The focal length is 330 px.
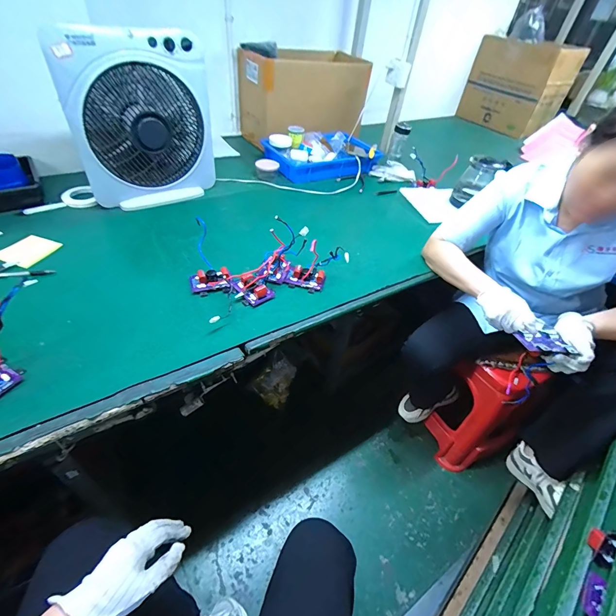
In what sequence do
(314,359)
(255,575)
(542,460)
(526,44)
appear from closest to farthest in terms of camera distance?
(542,460) < (255,575) < (314,359) < (526,44)

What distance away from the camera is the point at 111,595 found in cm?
38.8

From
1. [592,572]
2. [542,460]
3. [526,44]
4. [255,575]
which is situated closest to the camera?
[592,572]

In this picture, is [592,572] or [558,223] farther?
[558,223]

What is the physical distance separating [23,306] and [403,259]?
37.33 inches

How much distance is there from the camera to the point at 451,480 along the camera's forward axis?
4.048ft

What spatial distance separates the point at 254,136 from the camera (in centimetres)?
160.7

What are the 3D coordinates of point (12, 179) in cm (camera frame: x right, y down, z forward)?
(-88.1, -38.4, 98.6)

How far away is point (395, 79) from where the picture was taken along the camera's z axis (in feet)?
4.881

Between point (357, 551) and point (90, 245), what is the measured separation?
122.0 cm

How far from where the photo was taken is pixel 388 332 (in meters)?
1.399

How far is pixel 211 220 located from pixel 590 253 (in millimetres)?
1021

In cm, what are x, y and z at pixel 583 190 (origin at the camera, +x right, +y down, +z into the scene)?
(55.7, -23.8, 66.9)

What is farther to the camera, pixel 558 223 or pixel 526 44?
pixel 526 44

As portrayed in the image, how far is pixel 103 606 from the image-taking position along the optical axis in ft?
1.248

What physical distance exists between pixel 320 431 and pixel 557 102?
2475 millimetres

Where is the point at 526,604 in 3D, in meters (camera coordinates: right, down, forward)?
(0.408, 0.551, 0.616)

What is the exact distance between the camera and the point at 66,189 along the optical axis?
109.2 centimetres

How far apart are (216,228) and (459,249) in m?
0.707

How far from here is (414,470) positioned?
4.140ft

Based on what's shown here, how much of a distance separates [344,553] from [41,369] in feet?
2.152

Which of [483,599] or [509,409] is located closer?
[483,599]

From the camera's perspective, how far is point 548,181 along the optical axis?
2.570ft
